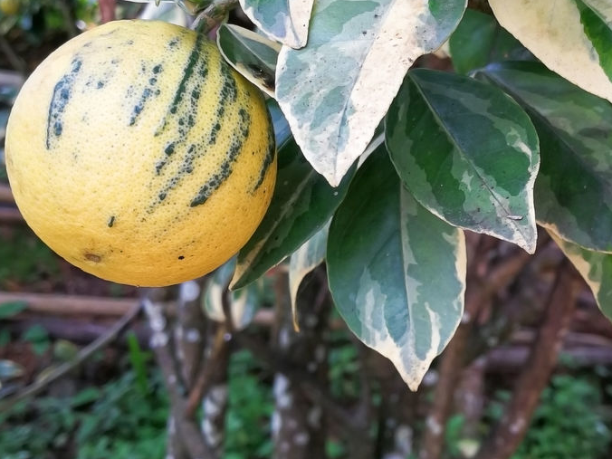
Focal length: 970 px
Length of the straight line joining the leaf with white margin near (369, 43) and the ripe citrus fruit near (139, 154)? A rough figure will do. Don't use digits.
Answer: eight centimetres
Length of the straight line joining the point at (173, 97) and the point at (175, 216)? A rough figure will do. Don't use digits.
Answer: four centimetres
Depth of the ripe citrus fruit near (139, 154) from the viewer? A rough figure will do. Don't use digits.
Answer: thirty-one centimetres
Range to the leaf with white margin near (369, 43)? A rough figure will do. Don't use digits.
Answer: twenty-nine centimetres
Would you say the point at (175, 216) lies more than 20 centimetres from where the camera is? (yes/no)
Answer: yes
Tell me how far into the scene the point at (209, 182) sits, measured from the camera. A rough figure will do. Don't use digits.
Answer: thirty-two centimetres
